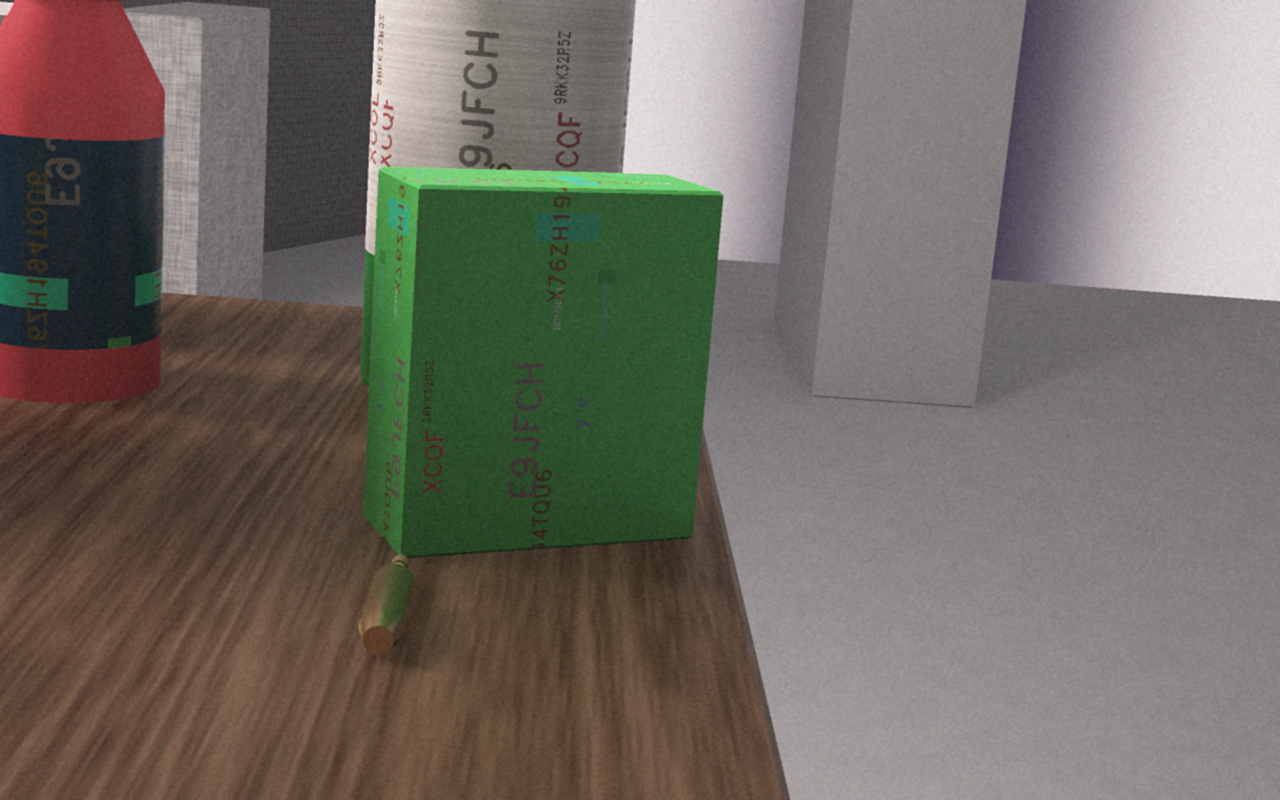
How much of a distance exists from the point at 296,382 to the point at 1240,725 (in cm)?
166.6

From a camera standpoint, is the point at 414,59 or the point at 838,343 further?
the point at 838,343

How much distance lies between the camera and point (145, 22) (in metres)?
3.035

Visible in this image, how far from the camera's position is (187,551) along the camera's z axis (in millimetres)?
380

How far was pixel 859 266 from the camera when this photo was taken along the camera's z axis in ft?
10.792

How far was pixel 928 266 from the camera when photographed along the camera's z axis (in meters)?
3.293

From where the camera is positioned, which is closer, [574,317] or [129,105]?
[574,317]

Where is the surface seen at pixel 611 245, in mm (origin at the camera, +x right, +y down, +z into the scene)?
(-6, -34, 388)

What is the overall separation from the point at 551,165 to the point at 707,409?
268.9cm

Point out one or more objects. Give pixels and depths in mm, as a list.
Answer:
- box (537, 358): 387 mm

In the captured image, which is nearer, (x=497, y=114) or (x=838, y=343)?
(x=497, y=114)

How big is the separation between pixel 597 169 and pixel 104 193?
0.449 ft

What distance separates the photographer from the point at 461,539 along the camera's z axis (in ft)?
1.281

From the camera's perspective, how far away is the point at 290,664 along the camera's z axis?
326mm

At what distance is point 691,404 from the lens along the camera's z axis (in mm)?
406

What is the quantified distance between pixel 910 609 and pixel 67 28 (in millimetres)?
1878

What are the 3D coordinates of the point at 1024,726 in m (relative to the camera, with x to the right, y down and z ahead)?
(0.413, 0.351, 1.917)

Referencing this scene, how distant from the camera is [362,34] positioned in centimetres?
463.0
